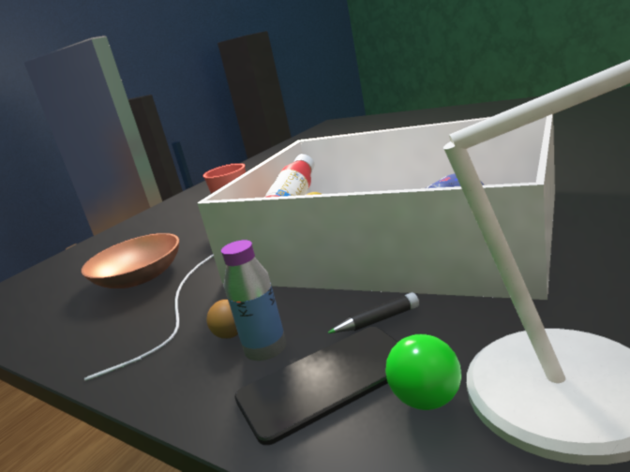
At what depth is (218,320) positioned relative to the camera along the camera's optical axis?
0.516 metres

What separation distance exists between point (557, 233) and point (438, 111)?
2.996 ft

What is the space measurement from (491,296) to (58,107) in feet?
5.787

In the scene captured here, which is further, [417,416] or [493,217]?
[417,416]

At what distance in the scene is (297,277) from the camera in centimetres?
61.2

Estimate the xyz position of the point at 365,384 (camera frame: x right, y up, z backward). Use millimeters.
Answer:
(42, -126, -416)

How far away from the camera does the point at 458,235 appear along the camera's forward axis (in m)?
0.500

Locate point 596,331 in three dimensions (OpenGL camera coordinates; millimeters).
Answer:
(243, -82, -435)

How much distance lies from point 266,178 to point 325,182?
0.146 meters

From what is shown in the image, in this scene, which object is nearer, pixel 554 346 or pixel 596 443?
pixel 596 443

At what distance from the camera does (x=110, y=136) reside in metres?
1.668

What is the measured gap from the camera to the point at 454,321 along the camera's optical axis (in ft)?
1.600

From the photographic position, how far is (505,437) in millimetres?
341

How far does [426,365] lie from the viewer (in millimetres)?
361

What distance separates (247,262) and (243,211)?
0.503 ft

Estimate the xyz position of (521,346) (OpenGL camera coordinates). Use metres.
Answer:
(0.168, -0.090, -0.409)

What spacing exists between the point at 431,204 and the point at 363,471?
26.2 centimetres

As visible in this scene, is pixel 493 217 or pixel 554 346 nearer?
pixel 493 217

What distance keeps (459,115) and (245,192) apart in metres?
0.840

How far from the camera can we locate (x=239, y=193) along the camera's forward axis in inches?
27.59

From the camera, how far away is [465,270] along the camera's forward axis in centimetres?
51.4
